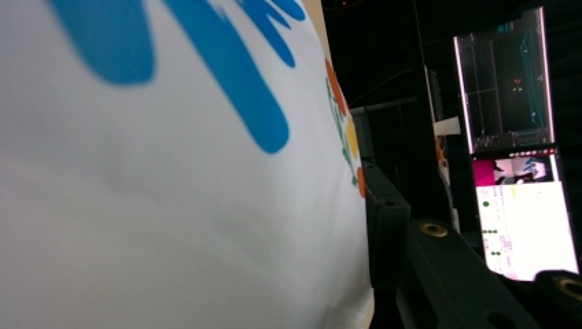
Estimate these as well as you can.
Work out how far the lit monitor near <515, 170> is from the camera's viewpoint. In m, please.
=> 1.220 meters.
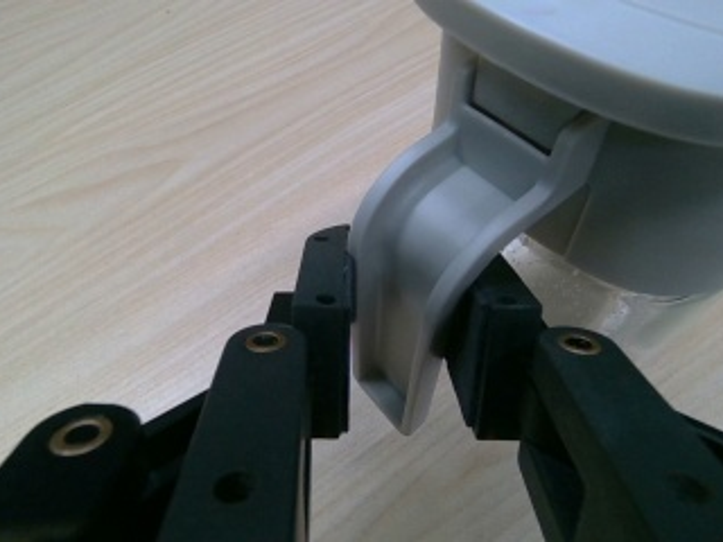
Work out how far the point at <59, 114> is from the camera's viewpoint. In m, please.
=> 0.244 meters.
